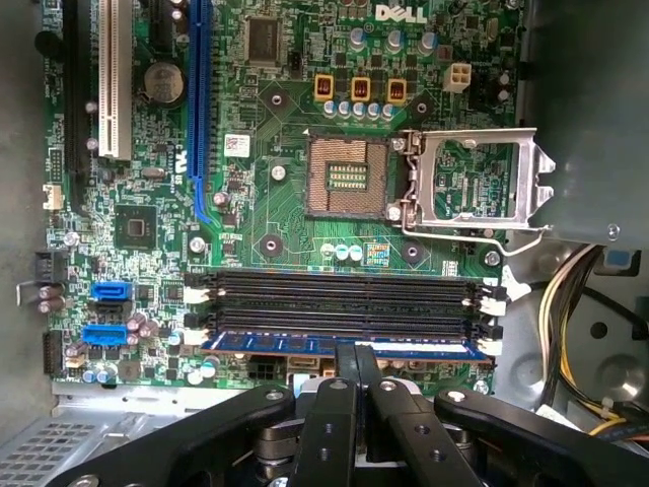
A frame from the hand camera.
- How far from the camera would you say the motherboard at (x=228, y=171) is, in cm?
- ~20.8 cm
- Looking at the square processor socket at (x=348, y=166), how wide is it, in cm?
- ~4.0 cm
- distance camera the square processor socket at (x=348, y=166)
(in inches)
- ~8.2 in
